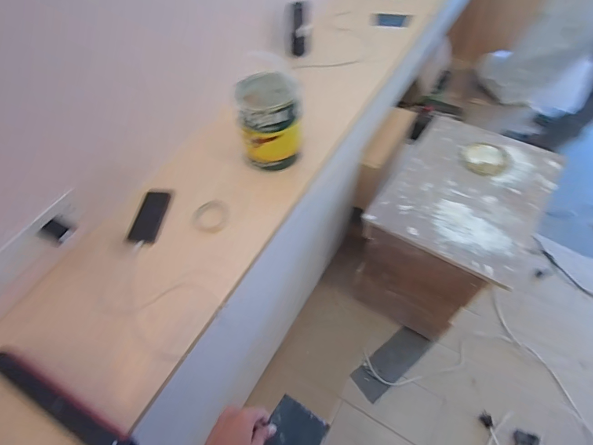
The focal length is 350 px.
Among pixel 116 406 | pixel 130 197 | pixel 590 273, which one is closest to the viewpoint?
pixel 116 406

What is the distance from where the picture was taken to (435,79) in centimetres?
207.3

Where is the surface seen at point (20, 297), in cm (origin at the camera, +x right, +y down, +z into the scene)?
(-64.7, 17.4, 76.9)

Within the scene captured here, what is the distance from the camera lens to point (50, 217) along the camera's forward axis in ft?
2.464

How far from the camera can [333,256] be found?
5.331 ft

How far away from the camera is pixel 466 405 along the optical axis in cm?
137.5

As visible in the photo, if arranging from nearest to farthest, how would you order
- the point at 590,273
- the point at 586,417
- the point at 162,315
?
the point at 162,315, the point at 586,417, the point at 590,273

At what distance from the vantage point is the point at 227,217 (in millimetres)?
877

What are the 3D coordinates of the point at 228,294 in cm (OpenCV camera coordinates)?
(-15.5, 16.2, 77.6)

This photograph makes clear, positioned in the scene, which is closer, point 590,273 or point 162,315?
point 162,315

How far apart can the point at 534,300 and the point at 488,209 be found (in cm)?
78.1

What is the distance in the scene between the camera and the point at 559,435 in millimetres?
1287

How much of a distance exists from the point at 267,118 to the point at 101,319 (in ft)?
1.931

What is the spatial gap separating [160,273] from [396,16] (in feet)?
4.462

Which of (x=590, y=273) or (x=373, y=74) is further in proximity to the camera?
(x=590, y=273)

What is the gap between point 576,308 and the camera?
1.658 m

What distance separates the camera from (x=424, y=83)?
2045 millimetres

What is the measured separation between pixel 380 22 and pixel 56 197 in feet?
4.392

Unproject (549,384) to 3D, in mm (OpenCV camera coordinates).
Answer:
(940, 608, 1374)

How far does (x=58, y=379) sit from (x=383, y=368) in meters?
1.198

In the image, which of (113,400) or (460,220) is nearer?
(113,400)

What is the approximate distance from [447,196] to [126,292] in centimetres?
103.6

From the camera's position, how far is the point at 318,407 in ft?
4.541
